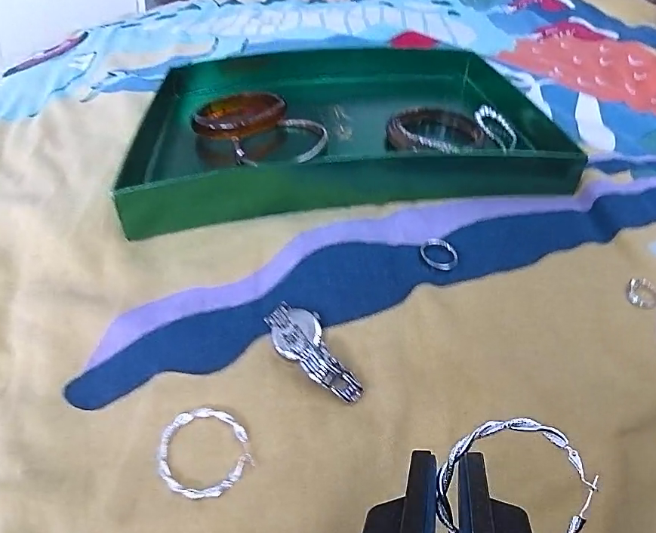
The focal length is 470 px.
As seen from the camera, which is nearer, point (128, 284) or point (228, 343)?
point (228, 343)

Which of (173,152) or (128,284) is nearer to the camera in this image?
(128,284)

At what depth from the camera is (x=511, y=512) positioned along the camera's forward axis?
0.268 ft

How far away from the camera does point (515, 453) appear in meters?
0.16

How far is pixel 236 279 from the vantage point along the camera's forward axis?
23.6 centimetres

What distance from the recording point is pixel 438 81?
43.6 centimetres

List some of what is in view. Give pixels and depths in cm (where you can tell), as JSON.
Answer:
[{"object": "twisted silver hoop earring", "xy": [515, 482]}, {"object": "yellow bedspread", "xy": [21, 357]}, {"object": "green tray", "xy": [353, 187], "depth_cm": 26.9}]

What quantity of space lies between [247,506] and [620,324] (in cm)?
19.9

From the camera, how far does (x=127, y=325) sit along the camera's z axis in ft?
0.73

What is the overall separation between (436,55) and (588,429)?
39.0 cm

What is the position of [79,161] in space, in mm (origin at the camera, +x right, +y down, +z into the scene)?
(-214, -94, 347)

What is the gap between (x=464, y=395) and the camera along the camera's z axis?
0.18 meters

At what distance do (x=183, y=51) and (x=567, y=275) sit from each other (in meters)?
0.53

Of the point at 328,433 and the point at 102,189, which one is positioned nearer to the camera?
the point at 328,433

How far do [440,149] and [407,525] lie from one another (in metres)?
0.27

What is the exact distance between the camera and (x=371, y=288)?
0.23m

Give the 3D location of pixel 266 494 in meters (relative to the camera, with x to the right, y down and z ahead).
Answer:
(-0.027, 0.083, 0.158)

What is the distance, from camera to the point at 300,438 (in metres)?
0.17
